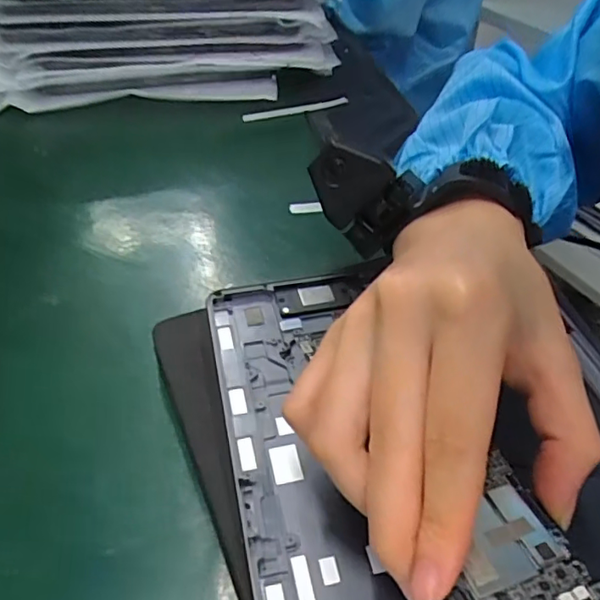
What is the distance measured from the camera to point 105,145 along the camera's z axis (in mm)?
488

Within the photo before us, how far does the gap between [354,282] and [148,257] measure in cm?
12.8

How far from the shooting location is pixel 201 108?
46.5cm

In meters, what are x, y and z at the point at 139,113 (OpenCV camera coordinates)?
(-0.136, -0.158, 0.467)

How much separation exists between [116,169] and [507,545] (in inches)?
18.27

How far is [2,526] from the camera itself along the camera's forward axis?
214mm

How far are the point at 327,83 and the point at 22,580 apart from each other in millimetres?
457

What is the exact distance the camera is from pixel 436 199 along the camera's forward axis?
23.2 cm

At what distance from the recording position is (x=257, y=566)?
0.586 ft

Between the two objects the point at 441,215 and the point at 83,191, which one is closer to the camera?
the point at 441,215

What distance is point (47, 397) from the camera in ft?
0.857

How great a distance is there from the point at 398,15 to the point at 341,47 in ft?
0.850

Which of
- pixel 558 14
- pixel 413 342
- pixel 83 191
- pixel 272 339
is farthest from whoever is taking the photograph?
pixel 558 14

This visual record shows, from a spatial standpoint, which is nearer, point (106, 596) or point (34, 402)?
point (106, 596)

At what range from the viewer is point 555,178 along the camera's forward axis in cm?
26.2

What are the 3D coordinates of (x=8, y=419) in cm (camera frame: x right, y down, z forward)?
(-13.3, 5.4, 25.0)

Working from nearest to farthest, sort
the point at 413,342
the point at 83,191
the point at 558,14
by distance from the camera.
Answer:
the point at 413,342 < the point at 83,191 < the point at 558,14

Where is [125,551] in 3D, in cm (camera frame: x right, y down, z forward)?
(-6.5, 9.4, 20.6)

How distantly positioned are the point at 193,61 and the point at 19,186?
0.693 feet

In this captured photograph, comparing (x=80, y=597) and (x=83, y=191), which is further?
(x=83, y=191)

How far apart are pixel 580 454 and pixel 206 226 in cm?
25.1

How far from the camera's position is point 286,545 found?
18.6cm

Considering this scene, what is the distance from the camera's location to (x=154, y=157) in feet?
1.638
